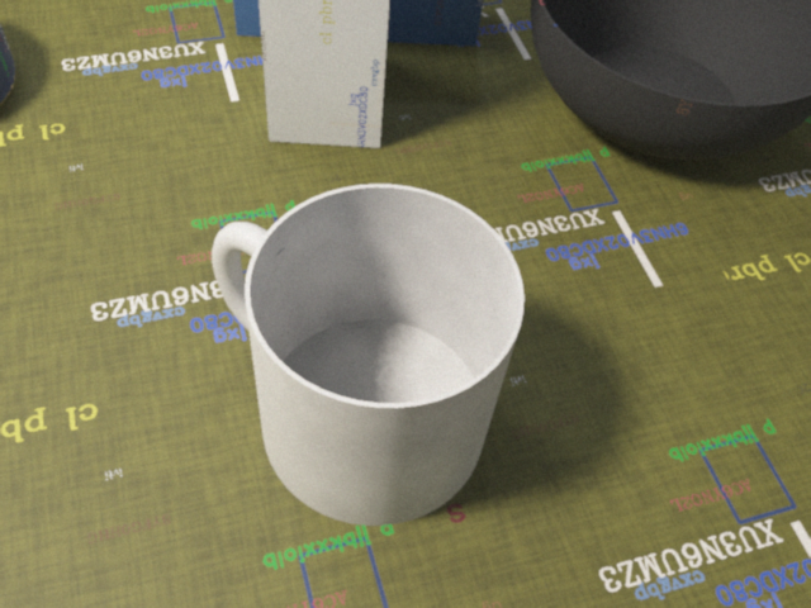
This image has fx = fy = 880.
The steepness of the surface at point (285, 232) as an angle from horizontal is 90 degrees.
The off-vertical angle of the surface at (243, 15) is 0 degrees.
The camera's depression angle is 54 degrees.
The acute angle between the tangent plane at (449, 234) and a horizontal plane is 90 degrees.
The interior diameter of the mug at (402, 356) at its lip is 82 millimetres.
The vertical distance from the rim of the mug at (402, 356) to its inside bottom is 76 millimetres.
